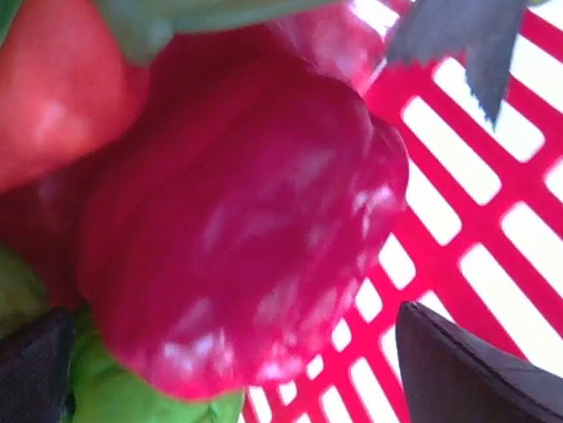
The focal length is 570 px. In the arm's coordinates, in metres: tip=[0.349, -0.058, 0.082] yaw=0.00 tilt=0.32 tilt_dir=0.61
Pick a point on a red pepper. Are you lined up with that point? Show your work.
Red pepper: pixel (247, 196)
Where the gripper would land: (238, 317)
Offset right in the picture ≈ 0.004 m
Offset up in the picture ≈ 0.033 m
Picture right, in the arm's axes = (cos(yaw), sin(yaw)) = (cos(0.00), sin(0.00)) = (1.000, 0.000)
Picture up, in the arm's axes = (-sin(yaw), cos(yaw)) = (0.000, 1.000)
Move = offset right · picture right + offset up · picture up = 0.004 · (1.000, 0.000) + 0.033 · (0.000, 1.000) = (0.004, 0.033) m
New position = tip + move = (0.349, -0.058) + (0.004, 0.033) = (0.353, -0.025) m
Length of the move = √(0.004² + 0.033²) = 0.033 m
Lined up (within 0.02 m)? 0.033 ≥ 0.02, so no
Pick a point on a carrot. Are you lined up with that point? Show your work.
Carrot: pixel (52, 104)
Where the gripper would land: (238, 317)
Offset right in the picture ≈ -0.035 m
Offset up in the picture ≈ 0.057 m
Picture right, in the arm's axes = (cos(yaw), sin(yaw)) = (cos(0.00), sin(0.00)) = (1.000, 0.000)
Picture up, in the arm's axes = (-sin(yaw), cos(yaw)) = (0.000, 1.000)
Move = offset right · picture right + offset up · picture up = -0.035 · (1.000, 0.000) + 0.057 · (0.000, 1.000) = (-0.035, 0.057) m
New position = tip + move = (0.349, -0.058) + (-0.035, 0.057) = (0.314, -0.001) m
Length of the move = √((-0.035)² + 0.057²) = 0.067 m
Lined up (within 0.02 m)? 0.067 ≥ 0.02, so no
